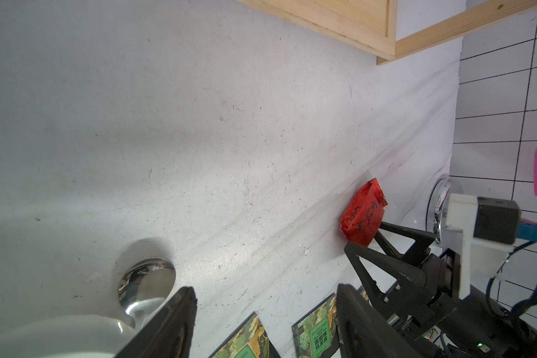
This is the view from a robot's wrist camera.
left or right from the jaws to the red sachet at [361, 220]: right
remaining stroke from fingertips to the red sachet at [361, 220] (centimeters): 15
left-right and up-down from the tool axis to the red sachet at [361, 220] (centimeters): right: 13 / down: 7
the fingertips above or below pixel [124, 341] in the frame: above
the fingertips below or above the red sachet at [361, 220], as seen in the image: below
